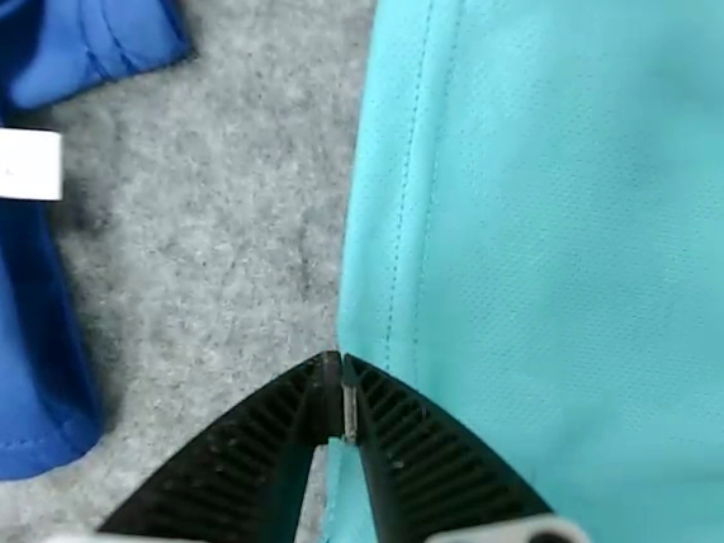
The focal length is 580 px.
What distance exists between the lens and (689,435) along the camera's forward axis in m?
0.145

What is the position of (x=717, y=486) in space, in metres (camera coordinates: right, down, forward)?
(0.091, 0.055, 0.147)

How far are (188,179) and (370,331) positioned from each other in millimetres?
57

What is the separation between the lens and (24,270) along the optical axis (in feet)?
0.415

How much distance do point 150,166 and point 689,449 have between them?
5.94 inches

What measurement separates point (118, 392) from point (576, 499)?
0.382 ft

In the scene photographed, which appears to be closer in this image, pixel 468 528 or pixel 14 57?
pixel 468 528

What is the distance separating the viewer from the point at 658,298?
0.142 m

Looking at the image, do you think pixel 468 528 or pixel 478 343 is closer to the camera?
pixel 468 528

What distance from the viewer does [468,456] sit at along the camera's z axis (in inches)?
3.72

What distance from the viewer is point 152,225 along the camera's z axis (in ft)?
0.459

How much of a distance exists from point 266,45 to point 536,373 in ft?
0.335

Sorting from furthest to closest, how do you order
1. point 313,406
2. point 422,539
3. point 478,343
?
point 478,343 > point 313,406 > point 422,539

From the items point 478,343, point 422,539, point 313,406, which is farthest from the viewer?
point 478,343

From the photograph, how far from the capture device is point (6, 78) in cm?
12.4

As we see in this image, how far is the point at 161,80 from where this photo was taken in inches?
5.40

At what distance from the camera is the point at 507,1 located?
0.129 m

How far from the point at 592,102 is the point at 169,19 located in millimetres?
96

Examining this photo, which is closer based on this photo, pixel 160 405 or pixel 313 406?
pixel 313 406

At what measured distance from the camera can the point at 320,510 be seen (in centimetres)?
14.6

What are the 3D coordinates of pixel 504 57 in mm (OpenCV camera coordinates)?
(32, -48, 131)

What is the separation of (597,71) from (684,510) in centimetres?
11.0

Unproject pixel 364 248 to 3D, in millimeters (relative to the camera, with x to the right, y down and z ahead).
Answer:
(1, -5, 133)
